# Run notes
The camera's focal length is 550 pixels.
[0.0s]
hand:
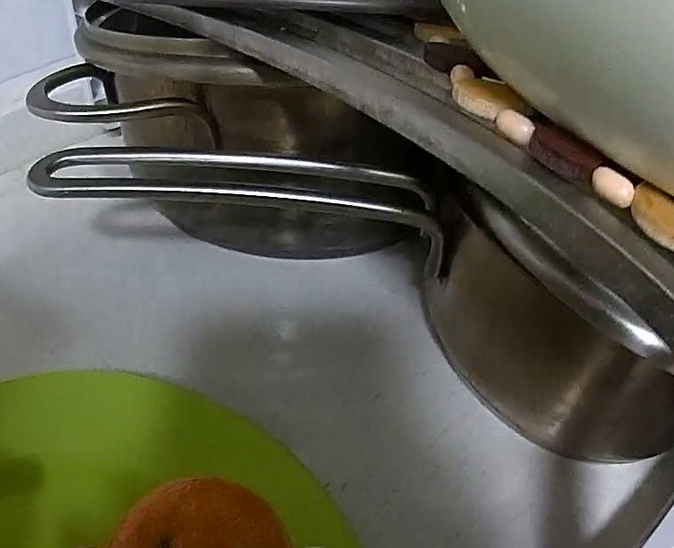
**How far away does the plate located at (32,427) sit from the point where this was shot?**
173mm

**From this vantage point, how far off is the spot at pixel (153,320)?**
236mm

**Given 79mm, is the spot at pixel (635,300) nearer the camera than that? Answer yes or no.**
No

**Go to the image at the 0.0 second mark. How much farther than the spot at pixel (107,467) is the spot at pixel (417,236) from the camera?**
122mm

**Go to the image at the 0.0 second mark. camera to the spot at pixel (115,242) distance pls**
276mm

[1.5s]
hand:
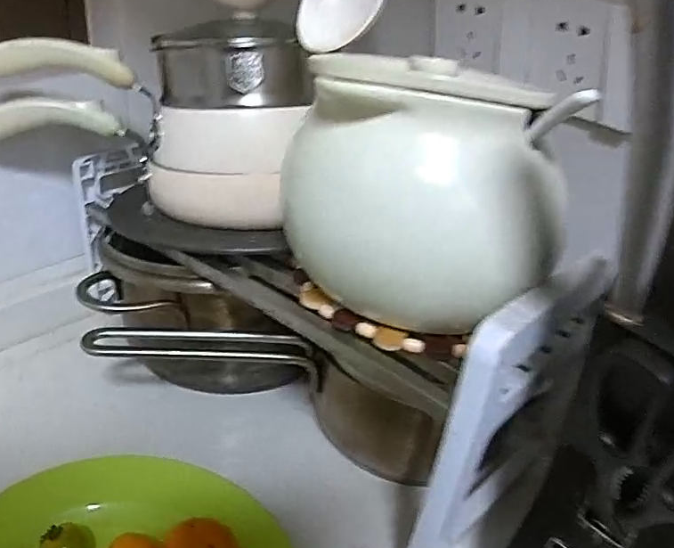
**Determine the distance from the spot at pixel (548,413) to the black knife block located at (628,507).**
171mm

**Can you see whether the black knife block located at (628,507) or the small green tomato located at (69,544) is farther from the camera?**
The small green tomato

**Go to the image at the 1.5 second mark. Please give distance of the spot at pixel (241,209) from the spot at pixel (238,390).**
148mm

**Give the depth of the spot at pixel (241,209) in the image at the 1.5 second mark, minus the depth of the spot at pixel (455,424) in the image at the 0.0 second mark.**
151mm

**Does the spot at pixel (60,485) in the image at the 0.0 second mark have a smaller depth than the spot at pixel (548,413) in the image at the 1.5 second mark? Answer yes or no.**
Yes

